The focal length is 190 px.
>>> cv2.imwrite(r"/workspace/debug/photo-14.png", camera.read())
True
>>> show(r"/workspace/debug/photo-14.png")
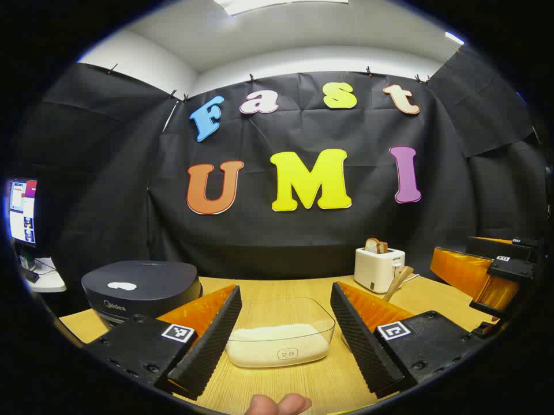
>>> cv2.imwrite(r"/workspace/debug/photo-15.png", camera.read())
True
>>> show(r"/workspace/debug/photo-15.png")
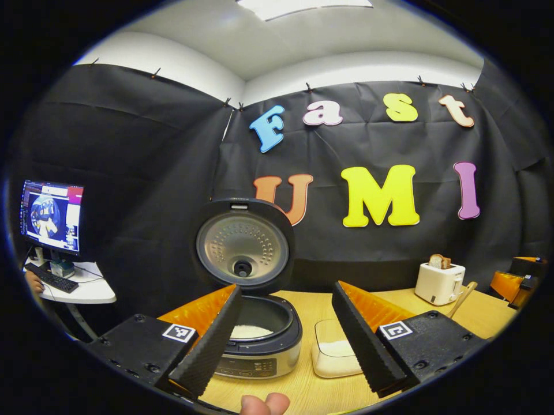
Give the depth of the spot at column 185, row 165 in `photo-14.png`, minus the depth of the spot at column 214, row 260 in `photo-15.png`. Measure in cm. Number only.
52.8
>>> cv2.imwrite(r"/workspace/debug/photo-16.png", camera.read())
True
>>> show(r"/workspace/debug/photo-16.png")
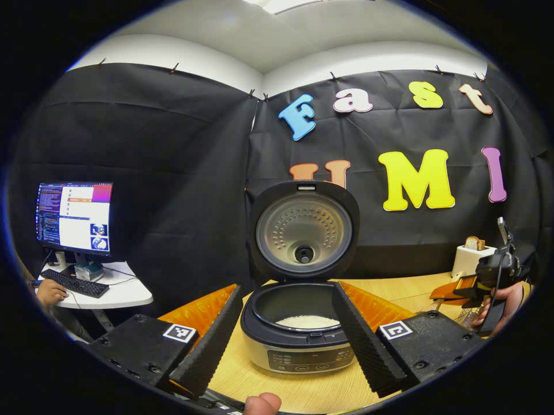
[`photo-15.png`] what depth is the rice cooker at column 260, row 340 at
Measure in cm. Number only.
19.7
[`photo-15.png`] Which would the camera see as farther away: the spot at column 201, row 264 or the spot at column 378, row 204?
spot at column 378, row 204
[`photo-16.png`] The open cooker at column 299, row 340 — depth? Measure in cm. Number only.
16.9
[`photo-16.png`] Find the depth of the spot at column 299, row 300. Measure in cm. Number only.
36.9
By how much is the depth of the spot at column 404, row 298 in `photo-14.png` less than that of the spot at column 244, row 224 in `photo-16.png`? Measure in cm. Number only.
61.2
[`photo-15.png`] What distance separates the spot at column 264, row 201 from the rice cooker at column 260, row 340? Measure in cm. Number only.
26.8
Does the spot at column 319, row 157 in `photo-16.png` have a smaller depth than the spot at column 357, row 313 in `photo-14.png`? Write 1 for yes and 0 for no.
0
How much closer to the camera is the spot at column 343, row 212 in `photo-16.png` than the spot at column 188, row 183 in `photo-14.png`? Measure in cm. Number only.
54.6
